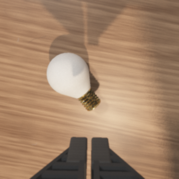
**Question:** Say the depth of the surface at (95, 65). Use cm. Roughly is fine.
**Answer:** 19

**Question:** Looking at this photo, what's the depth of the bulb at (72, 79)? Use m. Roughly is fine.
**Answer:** 0.16

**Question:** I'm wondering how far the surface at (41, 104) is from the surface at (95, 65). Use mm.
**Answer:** 72

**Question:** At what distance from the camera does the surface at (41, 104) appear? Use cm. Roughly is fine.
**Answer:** 21

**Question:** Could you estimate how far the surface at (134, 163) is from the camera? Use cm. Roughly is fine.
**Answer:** 23

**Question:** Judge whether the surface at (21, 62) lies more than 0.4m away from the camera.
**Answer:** No

